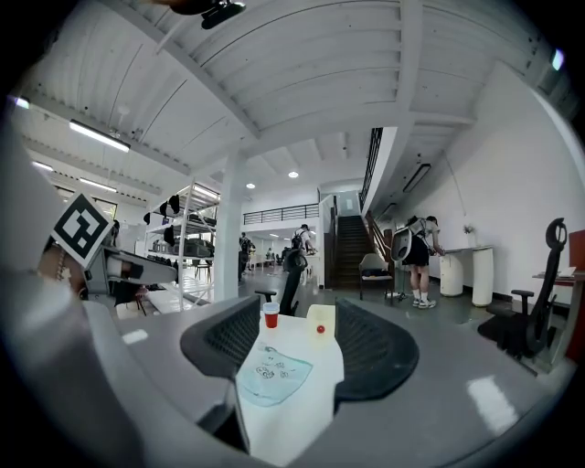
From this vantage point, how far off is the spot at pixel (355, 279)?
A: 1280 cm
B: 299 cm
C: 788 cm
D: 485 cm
B
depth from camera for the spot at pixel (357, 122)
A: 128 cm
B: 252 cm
A
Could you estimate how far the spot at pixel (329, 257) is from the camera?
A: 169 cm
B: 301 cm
B
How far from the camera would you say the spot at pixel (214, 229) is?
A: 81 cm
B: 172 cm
B
